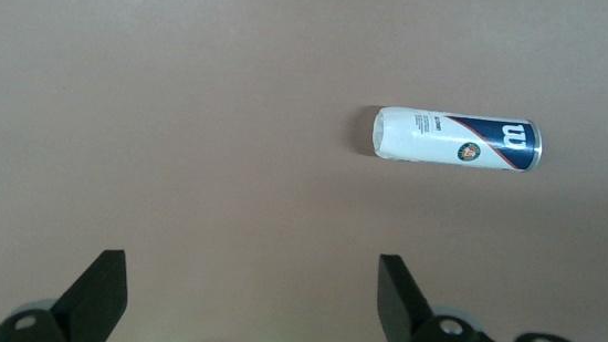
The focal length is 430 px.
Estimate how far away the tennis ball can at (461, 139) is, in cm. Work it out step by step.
Real size ~ 22.7 cm
Edges: (372, 131), (542, 147)
Apparent size = sqrt((542 - 372)**2 + (147 - 131)**2) = 171 px
Distance from the camera = focal length * real size / apparent size = 430 * 22.7 / 171 = 57.1 cm
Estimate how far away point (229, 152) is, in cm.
65.0
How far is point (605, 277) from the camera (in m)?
0.680
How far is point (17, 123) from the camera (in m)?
0.645
